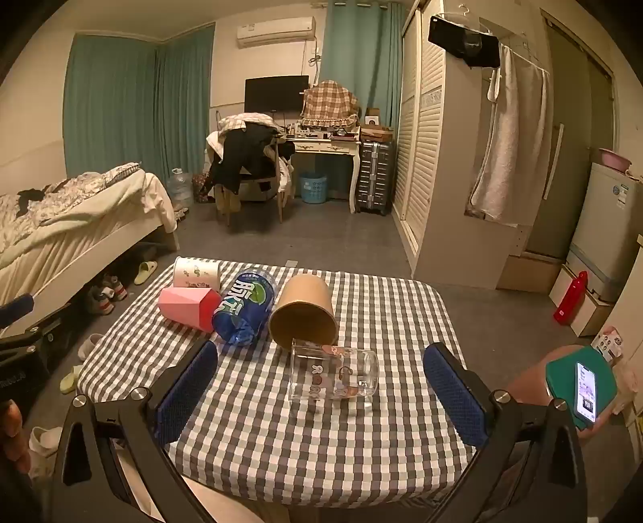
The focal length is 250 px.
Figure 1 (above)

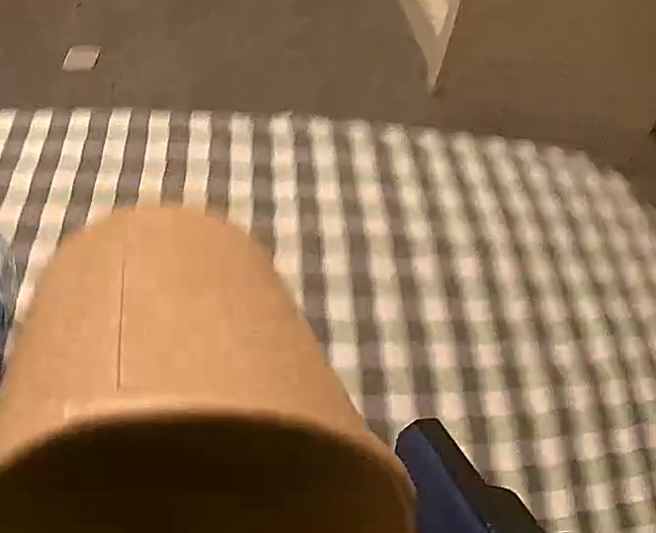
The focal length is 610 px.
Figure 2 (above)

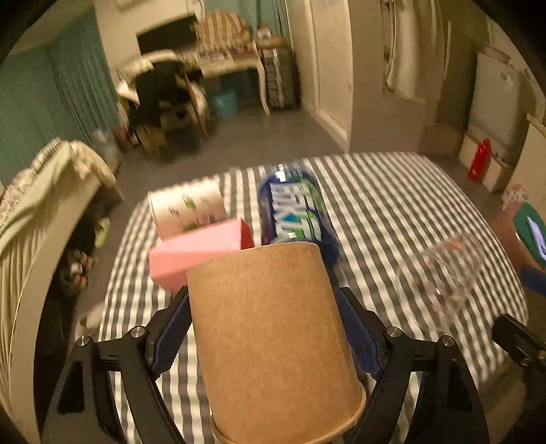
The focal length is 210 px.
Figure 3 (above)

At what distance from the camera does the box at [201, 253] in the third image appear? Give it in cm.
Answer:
Somewhere near 16.5 centimeters.
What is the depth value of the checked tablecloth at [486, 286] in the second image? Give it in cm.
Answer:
About 24.9 centimeters.
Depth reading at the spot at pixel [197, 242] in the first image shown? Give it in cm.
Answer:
Roughly 174.8 centimeters from the viewpoint.
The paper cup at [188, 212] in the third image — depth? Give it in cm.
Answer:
It's roughly 21.6 centimeters from the lens.
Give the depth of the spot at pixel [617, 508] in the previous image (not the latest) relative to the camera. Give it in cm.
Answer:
That's 19.7 centimeters.
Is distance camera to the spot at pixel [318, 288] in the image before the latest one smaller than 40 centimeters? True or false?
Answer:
True
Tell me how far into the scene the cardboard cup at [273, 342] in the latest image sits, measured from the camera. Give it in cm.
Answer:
Looks like 6.6 centimeters.
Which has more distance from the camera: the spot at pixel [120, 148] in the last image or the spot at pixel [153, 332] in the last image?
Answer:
The spot at pixel [120, 148] in the last image.
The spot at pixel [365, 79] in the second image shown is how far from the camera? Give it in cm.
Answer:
Around 128.1 centimeters.
